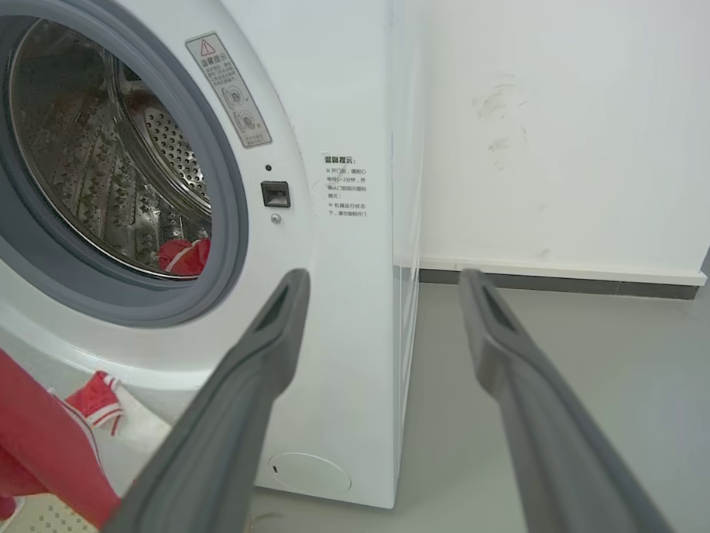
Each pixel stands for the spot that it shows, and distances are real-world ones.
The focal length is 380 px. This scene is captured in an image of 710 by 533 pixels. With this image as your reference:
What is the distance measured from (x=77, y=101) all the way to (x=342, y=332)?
634 mm

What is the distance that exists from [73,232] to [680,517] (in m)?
0.925

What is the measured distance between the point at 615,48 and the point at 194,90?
768 mm

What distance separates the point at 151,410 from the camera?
500mm

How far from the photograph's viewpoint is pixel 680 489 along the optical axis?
528 millimetres

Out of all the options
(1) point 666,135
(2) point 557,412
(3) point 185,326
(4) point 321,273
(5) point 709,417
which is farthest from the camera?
(1) point 666,135

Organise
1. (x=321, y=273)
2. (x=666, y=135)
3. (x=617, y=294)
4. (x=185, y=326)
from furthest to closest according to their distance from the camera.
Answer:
(x=617, y=294) → (x=666, y=135) → (x=185, y=326) → (x=321, y=273)

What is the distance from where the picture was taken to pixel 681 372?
27.76 inches

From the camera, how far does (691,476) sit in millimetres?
541

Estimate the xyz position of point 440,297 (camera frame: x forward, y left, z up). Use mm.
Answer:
(976, -220, -80)

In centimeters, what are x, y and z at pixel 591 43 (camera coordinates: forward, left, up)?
(66.8, -44.5, 42.1)

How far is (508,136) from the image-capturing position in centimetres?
79.2

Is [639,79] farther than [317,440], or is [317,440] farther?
[639,79]

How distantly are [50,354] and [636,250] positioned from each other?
1109mm

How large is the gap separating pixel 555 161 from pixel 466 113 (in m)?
0.221

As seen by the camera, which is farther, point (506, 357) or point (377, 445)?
point (377, 445)

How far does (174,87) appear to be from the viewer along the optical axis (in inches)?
11.34

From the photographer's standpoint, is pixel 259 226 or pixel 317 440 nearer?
pixel 259 226

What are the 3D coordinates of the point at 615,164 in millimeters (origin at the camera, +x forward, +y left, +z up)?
(763, -554, 217)

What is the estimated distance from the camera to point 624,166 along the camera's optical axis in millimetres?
760

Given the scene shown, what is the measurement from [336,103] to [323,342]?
0.219m

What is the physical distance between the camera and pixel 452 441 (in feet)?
2.088

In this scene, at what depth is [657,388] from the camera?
0.681m
